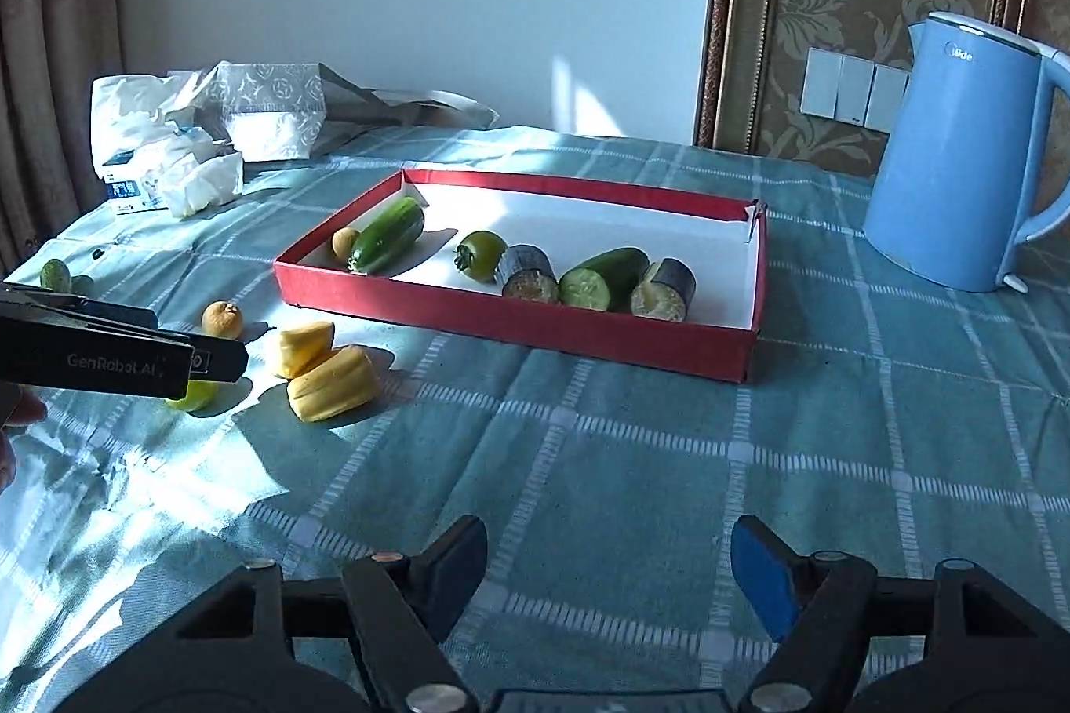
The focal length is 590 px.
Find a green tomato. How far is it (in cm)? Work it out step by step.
Position in the image: (478, 255)
Endpoints: (468, 276), (488, 231)
Apparent size = sqrt((488 - 468)^2 + (276 - 231)^2) = 49 px
Actual size ≈ 3.2 cm
Depth = focal length * actual size / apparent size = 590 * 3.2 / 49 = 38.5 cm
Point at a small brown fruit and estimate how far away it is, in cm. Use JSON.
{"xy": [224, 322], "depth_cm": 31.4}
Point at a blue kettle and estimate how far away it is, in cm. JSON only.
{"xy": [957, 177], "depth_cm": 39.9}
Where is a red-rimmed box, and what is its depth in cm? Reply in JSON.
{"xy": [565, 216], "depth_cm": 46.5}
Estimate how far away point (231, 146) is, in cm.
56.7
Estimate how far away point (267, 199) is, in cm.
50.5
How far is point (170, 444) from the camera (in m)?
0.254
